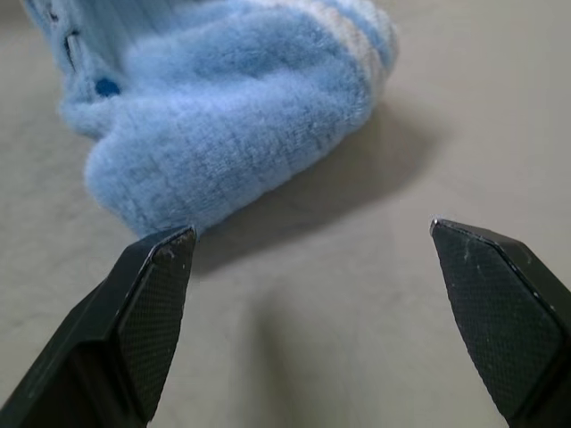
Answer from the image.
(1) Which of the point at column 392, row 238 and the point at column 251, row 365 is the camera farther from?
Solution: The point at column 392, row 238
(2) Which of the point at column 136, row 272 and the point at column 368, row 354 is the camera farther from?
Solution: The point at column 368, row 354
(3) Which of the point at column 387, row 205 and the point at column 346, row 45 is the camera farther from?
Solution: The point at column 387, row 205
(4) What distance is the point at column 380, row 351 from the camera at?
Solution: 114 mm
